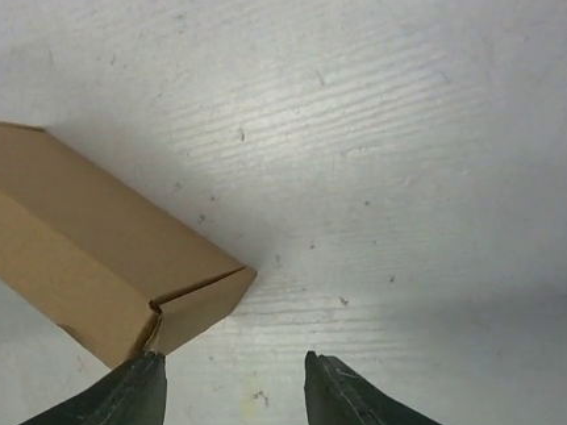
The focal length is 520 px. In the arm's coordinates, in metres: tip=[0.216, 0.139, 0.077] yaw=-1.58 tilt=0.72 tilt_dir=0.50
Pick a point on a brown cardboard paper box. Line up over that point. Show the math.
Brown cardboard paper box: pixel (117, 271)
Where the gripper would land: (299, 272)
Error right in the image ≈ -0.034 m
Error up in the image ≈ 0.016 m
Image right, in the arm's axes = (cos(yaw), sin(yaw)) = (cos(-1.58), sin(-1.58)) = (-0.009, -1.000)
Image up, in the arm's axes = (-sin(yaw), cos(yaw)) = (1.000, -0.009)
Move = error right · image right + error up · image up = -0.034 · (-0.009, -1.000) + 0.016 · (1.000, -0.009) = (0.016, 0.034) m
Target = tip + move = (0.216, 0.139) + (0.016, 0.034) = (0.232, 0.173) m
Length of the move = √(0.016² + 0.034²) = 0.038 m
Lined up to begin with (within 0.02 m)? 0.038 ≥ 0.02, so no
